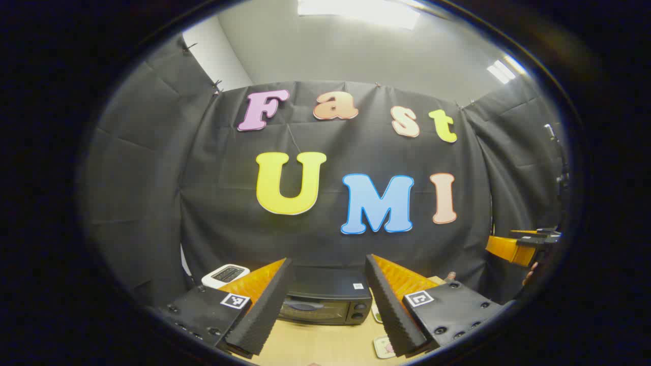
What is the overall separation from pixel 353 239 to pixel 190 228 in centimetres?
88.9

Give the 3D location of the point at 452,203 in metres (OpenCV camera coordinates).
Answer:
(0.724, 0.109, 0.712)

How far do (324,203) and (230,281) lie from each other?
0.556 m

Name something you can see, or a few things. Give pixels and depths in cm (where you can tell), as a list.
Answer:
- pale wooden tabletop (325,343)
- black electric countertop oven (325,301): 36.1 cm
- white two-slot toaster (225,275): 46.3 cm

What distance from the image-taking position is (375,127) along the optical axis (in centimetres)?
80.3

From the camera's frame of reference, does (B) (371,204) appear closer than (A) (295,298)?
No

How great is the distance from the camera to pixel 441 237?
2.246 feet

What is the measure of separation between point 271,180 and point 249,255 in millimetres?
446

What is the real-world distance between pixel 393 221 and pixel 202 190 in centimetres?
101.5

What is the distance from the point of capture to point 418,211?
719 millimetres

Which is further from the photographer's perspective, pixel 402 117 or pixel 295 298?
pixel 402 117

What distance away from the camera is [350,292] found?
1.313ft

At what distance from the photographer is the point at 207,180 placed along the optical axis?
720mm

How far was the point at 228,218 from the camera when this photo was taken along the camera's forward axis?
2.298 feet

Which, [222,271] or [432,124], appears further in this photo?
[432,124]

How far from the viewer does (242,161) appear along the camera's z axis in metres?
0.758

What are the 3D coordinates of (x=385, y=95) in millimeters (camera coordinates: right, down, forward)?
(391, -678, 854)

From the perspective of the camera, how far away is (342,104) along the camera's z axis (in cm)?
83.7
